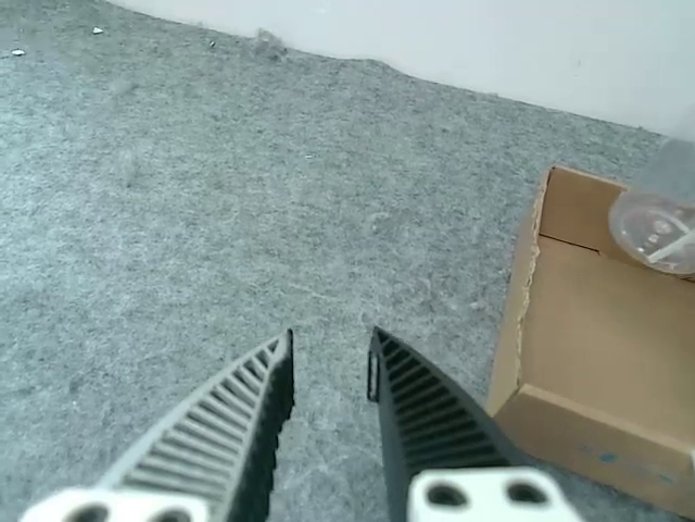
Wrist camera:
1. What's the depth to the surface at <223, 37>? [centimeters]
38 cm.
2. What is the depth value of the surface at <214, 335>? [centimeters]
23 cm.
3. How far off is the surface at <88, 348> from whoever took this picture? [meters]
0.22 m.
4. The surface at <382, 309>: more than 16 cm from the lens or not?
Yes.
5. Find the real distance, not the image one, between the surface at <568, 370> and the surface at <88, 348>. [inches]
9 in.
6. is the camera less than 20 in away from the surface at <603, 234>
Yes.
